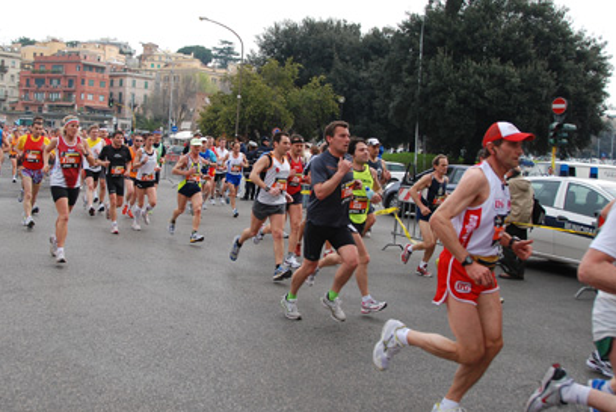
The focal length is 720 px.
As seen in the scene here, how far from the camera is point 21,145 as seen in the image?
42.9ft

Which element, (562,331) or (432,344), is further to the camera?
(562,331)

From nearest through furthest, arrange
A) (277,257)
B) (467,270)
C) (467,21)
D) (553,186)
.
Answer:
(467,270), (277,257), (553,186), (467,21)

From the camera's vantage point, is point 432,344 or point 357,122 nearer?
point 432,344

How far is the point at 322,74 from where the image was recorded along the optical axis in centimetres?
5044

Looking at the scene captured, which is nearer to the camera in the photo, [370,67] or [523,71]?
[523,71]

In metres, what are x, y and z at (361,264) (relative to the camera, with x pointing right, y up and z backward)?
(0.53, -0.58, -7.24)

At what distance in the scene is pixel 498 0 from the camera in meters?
34.2

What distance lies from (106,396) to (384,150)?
152 feet

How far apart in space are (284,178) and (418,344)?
505 cm

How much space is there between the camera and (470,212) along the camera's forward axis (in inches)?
170

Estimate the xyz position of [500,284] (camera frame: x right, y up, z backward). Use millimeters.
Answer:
(2554, -1037, -9822)

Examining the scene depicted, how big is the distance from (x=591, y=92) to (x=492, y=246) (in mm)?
32844

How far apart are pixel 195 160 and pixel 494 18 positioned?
1022 inches

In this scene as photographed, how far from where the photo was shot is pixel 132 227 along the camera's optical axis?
44.6 feet

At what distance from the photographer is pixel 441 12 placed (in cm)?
3463

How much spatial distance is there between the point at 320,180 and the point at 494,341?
9.19ft

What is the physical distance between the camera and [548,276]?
11031 mm

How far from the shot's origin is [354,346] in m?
6.03

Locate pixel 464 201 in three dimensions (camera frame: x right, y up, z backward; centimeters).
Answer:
(91, 3, -426)

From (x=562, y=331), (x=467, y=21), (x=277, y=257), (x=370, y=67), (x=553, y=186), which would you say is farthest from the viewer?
(x=370, y=67)

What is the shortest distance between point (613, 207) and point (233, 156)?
53.9ft

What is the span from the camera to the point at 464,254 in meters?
4.18
